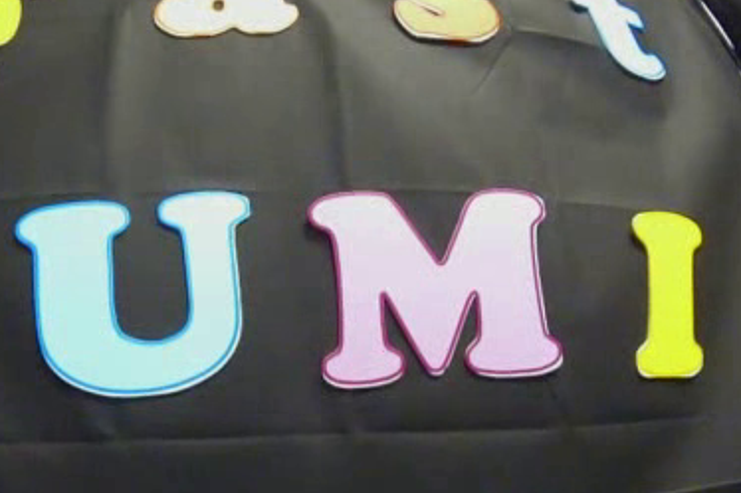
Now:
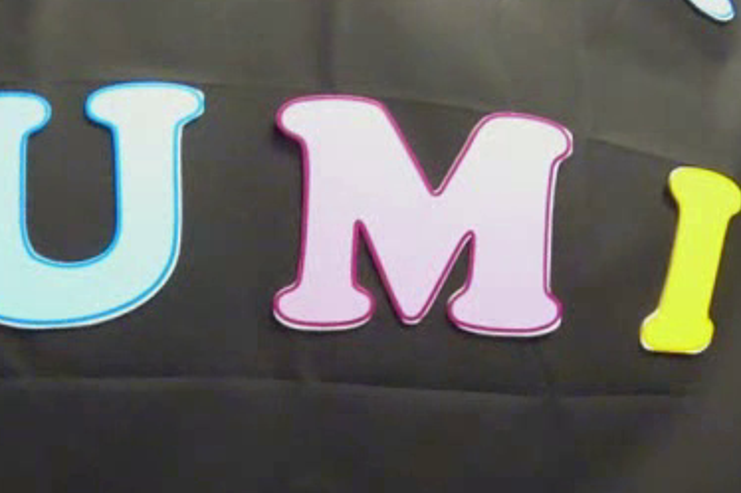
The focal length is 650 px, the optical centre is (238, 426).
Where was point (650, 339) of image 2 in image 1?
[646, 367]
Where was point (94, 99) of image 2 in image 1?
[163, 207]
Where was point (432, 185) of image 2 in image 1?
[438, 256]
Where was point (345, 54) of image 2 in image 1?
[355, 156]
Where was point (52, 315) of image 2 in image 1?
[140, 385]
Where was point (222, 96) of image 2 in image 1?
[264, 200]
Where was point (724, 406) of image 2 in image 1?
[730, 420]
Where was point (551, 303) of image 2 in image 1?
[552, 345]
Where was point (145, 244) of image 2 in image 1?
[214, 324]
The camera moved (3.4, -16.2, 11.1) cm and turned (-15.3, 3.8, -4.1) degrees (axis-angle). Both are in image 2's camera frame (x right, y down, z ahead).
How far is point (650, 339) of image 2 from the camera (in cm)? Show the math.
In image 1: (646, 367)
Lens distortion: too large to triangulate
Depth ≈ 76.0 cm
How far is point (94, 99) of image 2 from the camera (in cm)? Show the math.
In image 1: (163, 207)
Lens distortion: too large to triangulate
Depth ≈ 61.8 cm
